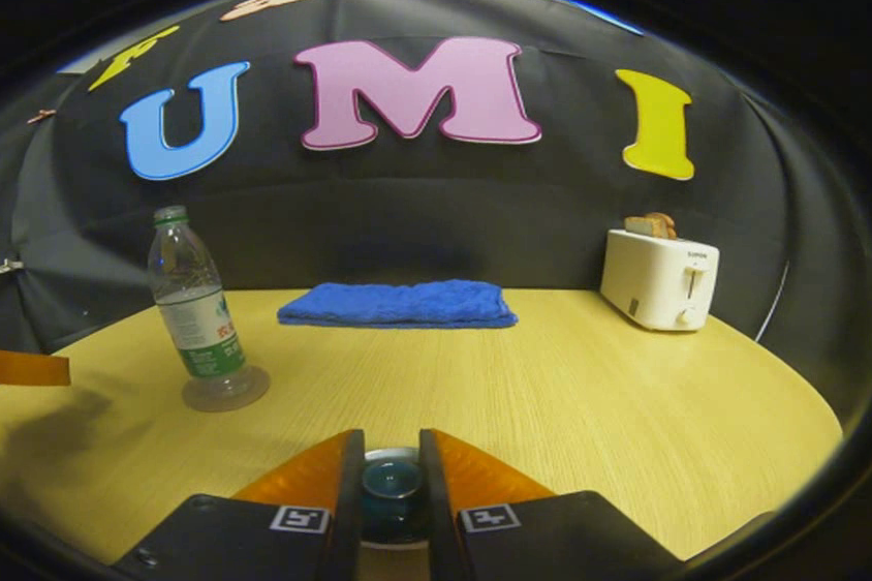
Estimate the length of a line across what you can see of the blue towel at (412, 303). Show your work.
True span ≈ 35.1 cm
Edge pixels: (289, 303), (504, 303)
Apparent span = 504 − 289 = 215 px
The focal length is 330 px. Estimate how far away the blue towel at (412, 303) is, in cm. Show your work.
Distance = focal length × true span ÷ apparent span = 330 × 35.1 ÷ 215 = 53.9 cm
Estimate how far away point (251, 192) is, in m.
0.555
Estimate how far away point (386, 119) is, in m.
0.461
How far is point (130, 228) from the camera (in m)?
0.619
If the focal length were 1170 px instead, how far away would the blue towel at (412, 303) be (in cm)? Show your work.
Distance = focal length × true span ÷ apparent span = 1170 × 35.1 ÷ 215 = 191.0 cm
